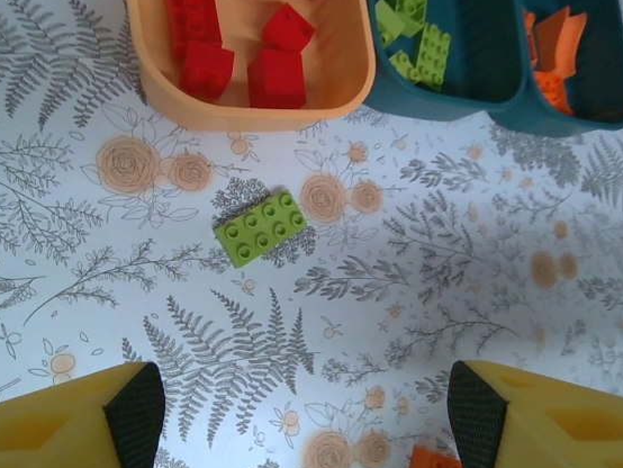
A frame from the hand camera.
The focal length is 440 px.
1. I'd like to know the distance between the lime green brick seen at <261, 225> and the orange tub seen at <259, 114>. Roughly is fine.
84 millimeters
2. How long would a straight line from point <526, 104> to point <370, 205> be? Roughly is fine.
181 millimeters
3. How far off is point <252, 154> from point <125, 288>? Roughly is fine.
131 millimeters
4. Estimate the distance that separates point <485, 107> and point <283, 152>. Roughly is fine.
166 millimeters
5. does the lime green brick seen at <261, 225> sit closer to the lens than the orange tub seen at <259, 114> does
no
